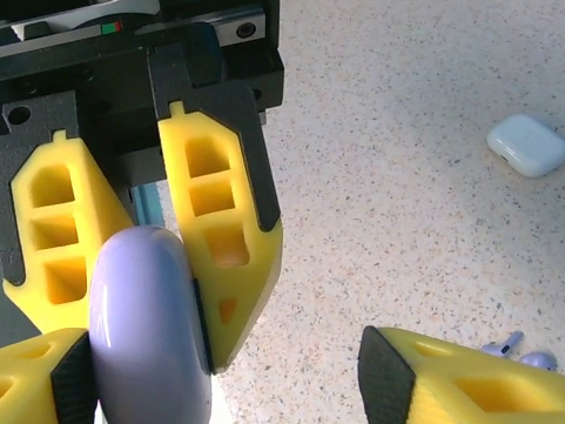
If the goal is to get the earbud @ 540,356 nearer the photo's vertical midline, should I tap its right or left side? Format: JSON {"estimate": "right"}
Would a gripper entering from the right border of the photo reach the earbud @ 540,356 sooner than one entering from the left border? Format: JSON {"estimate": "yes"}
